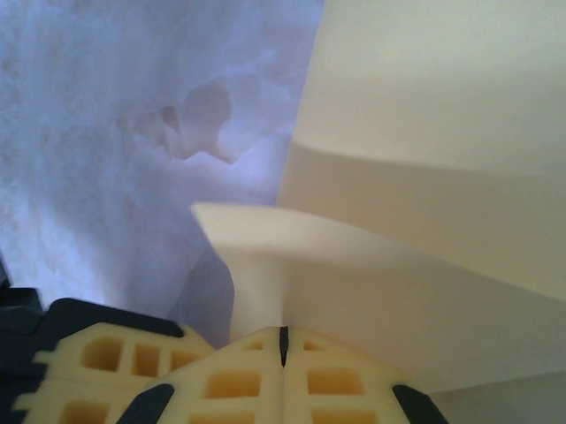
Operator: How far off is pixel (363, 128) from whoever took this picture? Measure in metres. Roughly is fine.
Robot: 0.09
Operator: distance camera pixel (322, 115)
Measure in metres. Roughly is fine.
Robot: 0.09
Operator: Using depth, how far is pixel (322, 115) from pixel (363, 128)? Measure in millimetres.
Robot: 13
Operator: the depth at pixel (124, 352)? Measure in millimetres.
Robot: 99
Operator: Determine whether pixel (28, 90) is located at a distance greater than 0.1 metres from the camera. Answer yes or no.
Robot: yes
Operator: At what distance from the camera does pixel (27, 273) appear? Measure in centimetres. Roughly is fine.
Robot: 25
